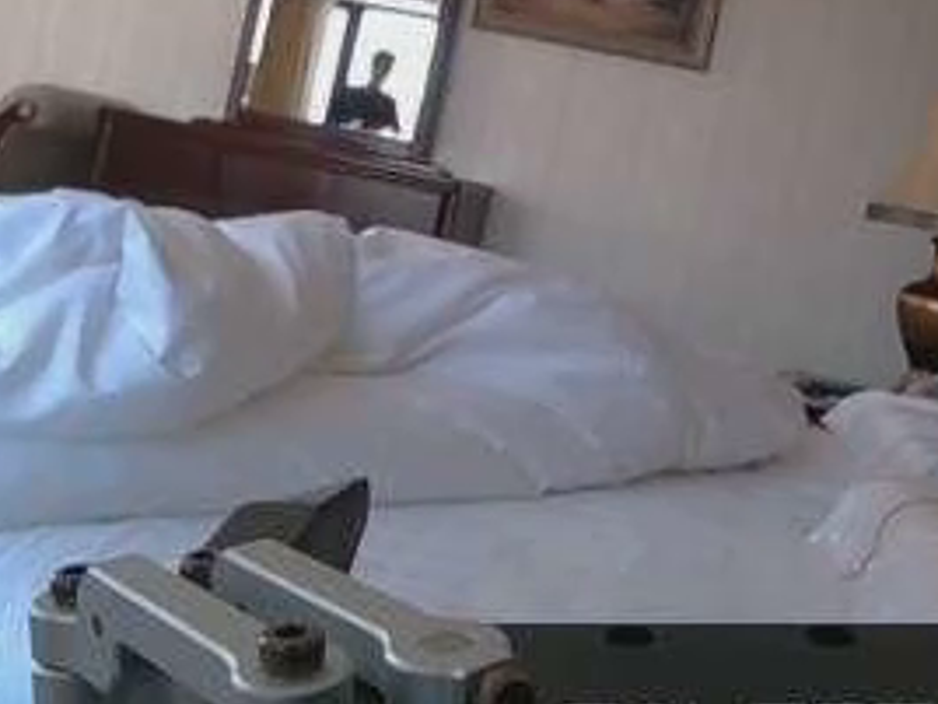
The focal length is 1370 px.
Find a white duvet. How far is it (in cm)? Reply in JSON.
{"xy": [5, 366], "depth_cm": 104.5}
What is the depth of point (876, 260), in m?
4.42
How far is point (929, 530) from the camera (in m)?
1.31
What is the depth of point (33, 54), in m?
4.67
